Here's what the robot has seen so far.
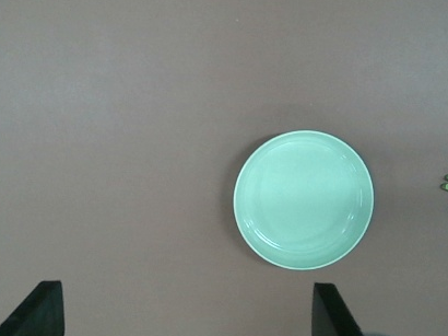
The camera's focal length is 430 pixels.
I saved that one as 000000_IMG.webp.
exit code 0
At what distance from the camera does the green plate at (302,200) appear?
24.3 in.
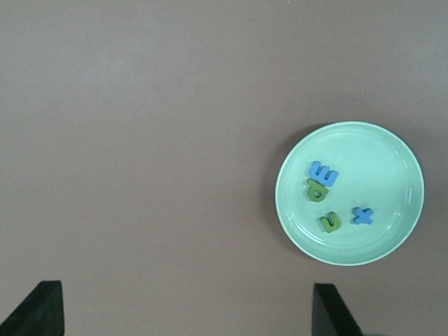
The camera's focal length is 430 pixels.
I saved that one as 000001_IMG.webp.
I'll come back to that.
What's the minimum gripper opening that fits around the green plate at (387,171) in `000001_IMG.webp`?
7.8 in.
